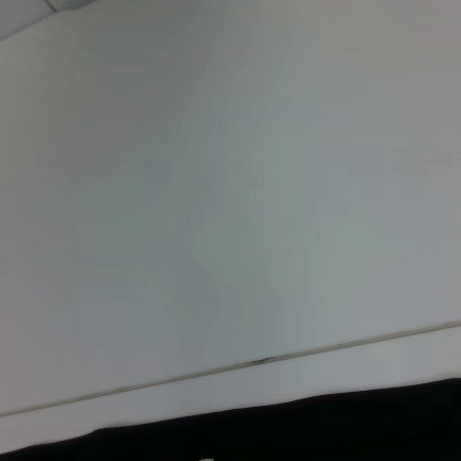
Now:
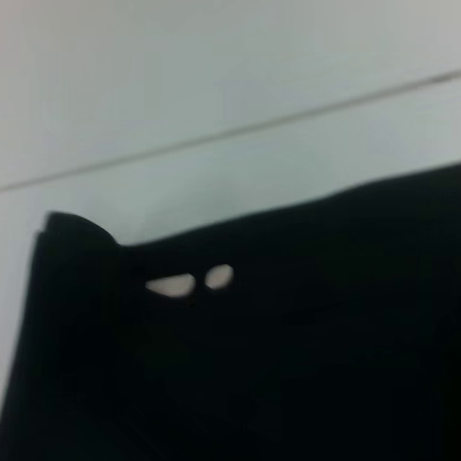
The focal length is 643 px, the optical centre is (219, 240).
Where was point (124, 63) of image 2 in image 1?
[43, 315]
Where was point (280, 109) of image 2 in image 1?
[161, 374]
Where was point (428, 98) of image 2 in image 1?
[260, 378]
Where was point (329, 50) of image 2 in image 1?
[195, 326]
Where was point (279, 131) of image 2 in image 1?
[160, 394]
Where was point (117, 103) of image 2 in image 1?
[37, 354]
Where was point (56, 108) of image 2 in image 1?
out of view
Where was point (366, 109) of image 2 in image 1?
[220, 382]
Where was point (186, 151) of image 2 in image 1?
[91, 406]
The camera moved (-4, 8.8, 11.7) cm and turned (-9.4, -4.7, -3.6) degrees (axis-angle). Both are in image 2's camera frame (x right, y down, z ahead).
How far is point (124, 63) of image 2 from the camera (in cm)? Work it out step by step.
Same point in image 1: (43, 315)
Lens distortion: small
Without the rotation = (43, 315) rotated by (9.4, 4.7, 3.6) degrees = (98, 199)
Disparity in y = 199 - 63 = 136 px
Pixels from centre = 199 - 240 = -41 px
Depth = (focal length * move down - pixels from centre * move ahead) / disparity = (643 * 8.8 - (-41) * 11.7) / 136 = (5658.4 - (-479.7)) / 136 = 6138.1 / 136 = 45.1 cm
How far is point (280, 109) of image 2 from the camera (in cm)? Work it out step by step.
Same point in image 1: (161, 374)
Lens distortion: small
Without the rotation = (161, 374) rotated by (9.4, 4.7, 3.6) degrees = (210, 264)
Disparity in y = 264 - 109 = 155 px
Pixels from centre = 264 - 240 = 24 px
Depth = (focal length * move down - pixels from centre * move ahead) / disparity = (643 * 8.8 - 24 * 11.7) / 155 = (5658.4 - 280.8) / 155 = 5377.6 / 155 = 34.7 cm
